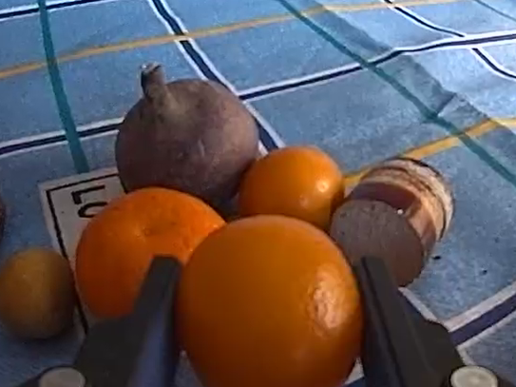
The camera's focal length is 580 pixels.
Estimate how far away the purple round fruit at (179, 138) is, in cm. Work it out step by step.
Actual size ≈ 4.7 cm
Edges: (122, 121), (254, 162)
Size in the image = √((254 − 122)² + (162 − 121)²) = 138 px
Depth = focal length × actual size / size in the image = 580 × 4.7 / 138 = 19.8 cm
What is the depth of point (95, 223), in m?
0.156
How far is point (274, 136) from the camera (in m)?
0.251
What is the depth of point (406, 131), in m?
0.254
